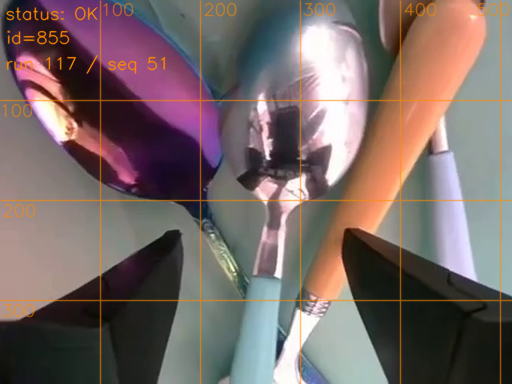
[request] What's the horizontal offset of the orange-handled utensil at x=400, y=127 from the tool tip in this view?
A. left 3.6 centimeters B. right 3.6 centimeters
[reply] B
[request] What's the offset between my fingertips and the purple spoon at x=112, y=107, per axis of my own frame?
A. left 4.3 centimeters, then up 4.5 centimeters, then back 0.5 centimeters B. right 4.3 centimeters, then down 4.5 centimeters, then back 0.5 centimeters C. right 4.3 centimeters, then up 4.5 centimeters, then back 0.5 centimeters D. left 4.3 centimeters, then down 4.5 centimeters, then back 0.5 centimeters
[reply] A
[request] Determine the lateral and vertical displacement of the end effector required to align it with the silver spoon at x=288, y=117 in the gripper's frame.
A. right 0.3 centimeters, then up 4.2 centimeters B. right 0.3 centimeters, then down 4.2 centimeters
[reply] A
